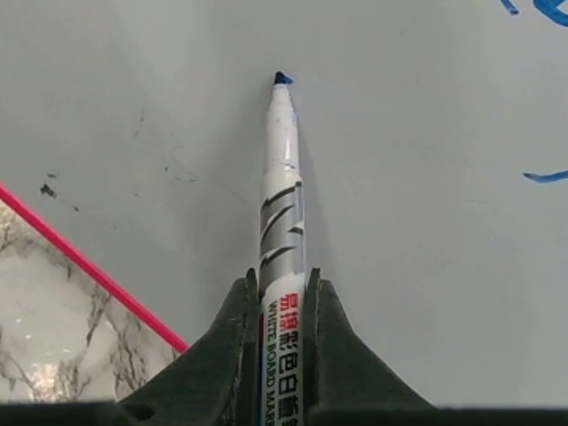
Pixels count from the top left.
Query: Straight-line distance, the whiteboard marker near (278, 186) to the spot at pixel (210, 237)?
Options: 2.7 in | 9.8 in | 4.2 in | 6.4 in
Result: 2.7 in
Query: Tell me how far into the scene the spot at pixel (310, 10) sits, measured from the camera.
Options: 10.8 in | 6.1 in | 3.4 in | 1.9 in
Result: 6.1 in
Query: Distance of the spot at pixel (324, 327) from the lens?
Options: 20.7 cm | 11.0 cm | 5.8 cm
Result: 11.0 cm
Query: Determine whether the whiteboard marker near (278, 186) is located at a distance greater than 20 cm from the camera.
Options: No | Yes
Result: No
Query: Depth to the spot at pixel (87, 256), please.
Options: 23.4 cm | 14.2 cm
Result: 23.4 cm
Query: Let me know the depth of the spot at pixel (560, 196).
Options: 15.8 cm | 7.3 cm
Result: 15.8 cm
